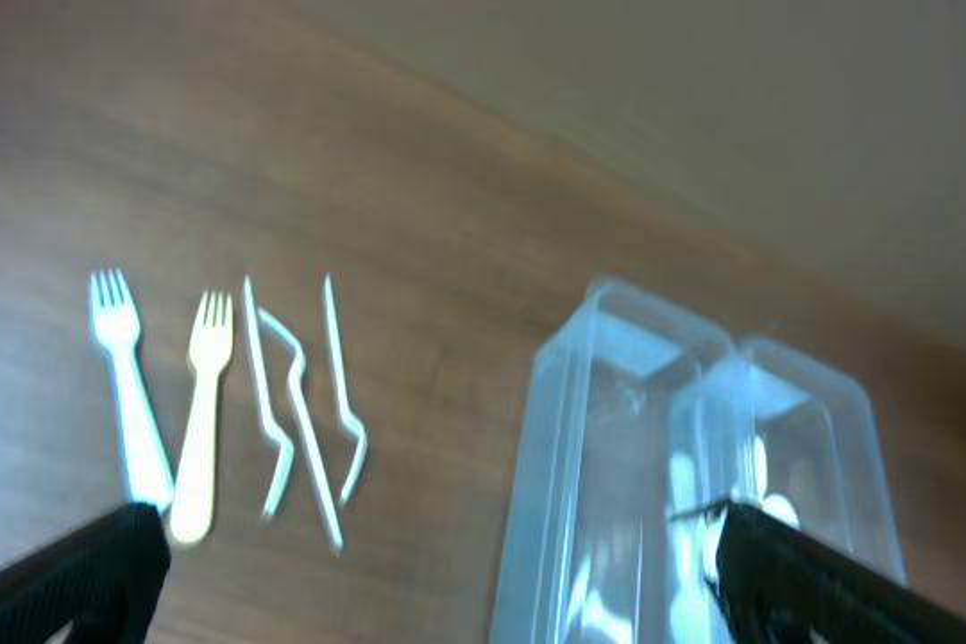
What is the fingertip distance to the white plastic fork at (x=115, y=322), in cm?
35.6 cm
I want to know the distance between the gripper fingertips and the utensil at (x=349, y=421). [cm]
32.3 cm
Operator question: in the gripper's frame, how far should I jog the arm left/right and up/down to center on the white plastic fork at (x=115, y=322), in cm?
21.6 cm to the left and 9.4 cm down
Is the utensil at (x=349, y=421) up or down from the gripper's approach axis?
down
